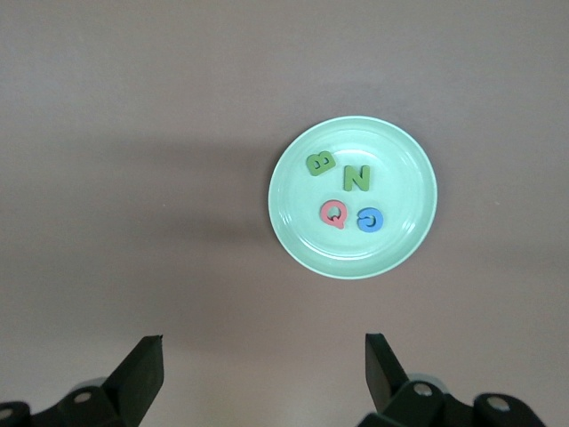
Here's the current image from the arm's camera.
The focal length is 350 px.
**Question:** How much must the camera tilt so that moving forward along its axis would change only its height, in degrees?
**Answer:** 15

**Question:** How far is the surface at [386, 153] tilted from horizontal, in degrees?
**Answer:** 10

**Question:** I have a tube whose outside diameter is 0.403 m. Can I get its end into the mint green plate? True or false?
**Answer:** False.

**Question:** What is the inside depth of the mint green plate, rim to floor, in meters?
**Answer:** 0.019

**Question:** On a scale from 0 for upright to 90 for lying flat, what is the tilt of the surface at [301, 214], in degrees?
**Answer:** 79

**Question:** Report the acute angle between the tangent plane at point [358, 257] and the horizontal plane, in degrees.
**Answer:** 23

